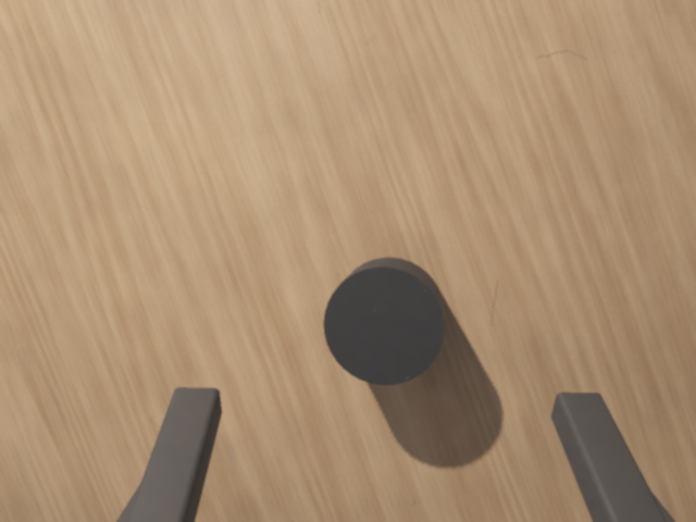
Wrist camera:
<question>how about the cap at 385,322, is it farther than 4in from the camera
[A] No
[B] Yes</question>
<answer>B</answer>
<question>What's the distance to the spot at pixel 512,371 from the camera position?
[A] 25.6in
[B] 14.5in
[C] 8.2in</question>
<answer>C</answer>
<question>How far does the spot at pixel 151,430 lie from the point of view of this shot?
[A] 9.2in
[B] 14.2in</question>
<answer>A</answer>
<question>In this picture, how far from the camera is the spot at pixel 144,325?
[A] 9.0in
[B] 4.5in
[C] 34.9in
[D] 17.7in</question>
<answer>A</answer>
<question>How far is the cap at 385,322 to the spot at pixel 137,264?
[A] 3.9in
[B] 2.4in</question>
<answer>A</answer>
<question>how far is it the spot at pixel 512,371 to the spot at pixel 144,325
[A] 0.7in
[B] 2.8in
[C] 5.3in
[D] 1.4in</question>
<answer>C</answer>
<question>What's the distance from my viewpoint to the spot at pixel 609,36?
[A] 7.5in
[B] 3.5in</question>
<answer>A</answer>
<question>Compute the depth of the spot at pixel 8,262 in camera coordinates.
[A] 5.3in
[B] 9.2in</question>
<answer>B</answer>
